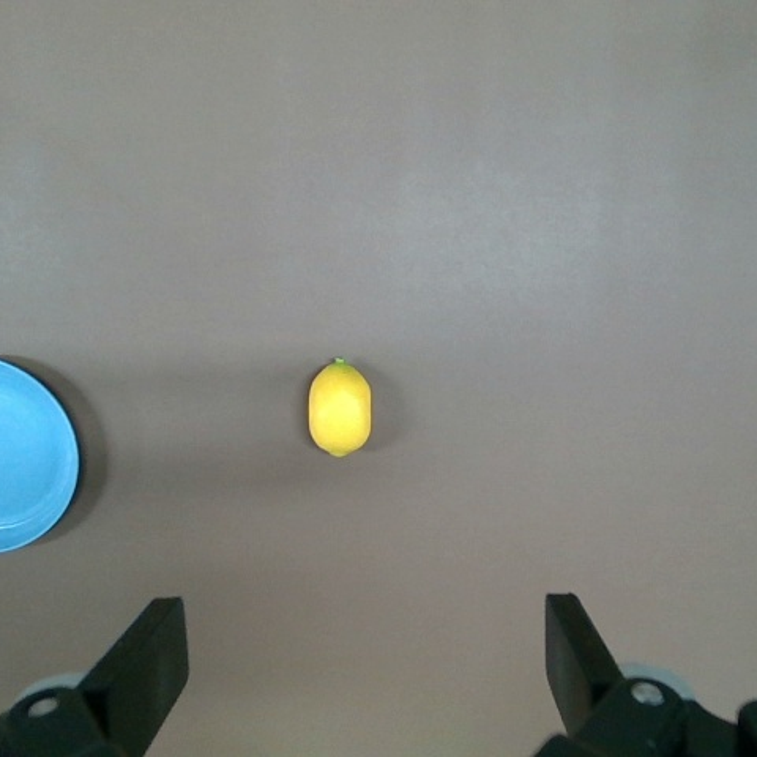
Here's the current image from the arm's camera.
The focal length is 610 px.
> Is the gripper pointing at the plump yellow lemon tightly enough, meaning within 2 cm?
no
